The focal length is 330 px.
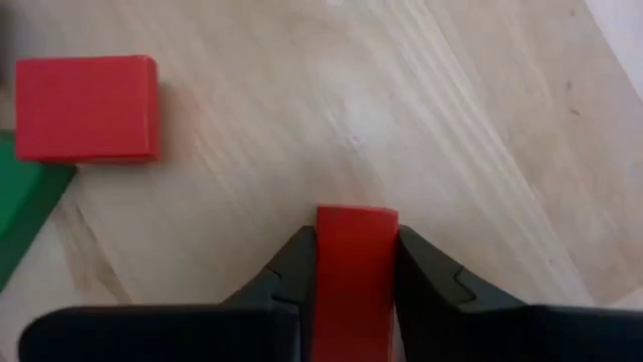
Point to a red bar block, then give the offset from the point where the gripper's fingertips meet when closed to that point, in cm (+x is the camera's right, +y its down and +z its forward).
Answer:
(356, 263), offset (-0.1, 0.5, -1.4)

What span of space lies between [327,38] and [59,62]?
0.079 m

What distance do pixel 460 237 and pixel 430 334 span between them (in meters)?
0.046

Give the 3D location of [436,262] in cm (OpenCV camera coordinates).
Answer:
(2.7, 1.9, 7.7)

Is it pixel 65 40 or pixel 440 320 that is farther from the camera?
pixel 65 40

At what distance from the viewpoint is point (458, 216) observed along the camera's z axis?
0.108 m

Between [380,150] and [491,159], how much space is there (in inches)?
1.46

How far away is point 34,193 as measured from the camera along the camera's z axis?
0.098m

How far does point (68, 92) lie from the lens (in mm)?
91

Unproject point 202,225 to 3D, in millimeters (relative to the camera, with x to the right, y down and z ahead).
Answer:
(-41, 15, 109)

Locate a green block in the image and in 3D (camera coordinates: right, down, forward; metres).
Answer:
(22,216), at (-0.092, 0.011, 0.099)

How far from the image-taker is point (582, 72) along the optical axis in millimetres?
107

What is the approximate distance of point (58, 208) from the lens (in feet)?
0.359

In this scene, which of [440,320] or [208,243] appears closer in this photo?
[440,320]

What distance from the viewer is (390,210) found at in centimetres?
9.7

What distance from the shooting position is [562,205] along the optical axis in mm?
107

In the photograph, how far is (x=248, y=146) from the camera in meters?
0.109

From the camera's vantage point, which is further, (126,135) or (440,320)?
(126,135)

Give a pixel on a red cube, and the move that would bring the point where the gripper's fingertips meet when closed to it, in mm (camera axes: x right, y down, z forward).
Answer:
(86, 109), offset (-78, -39, -18)
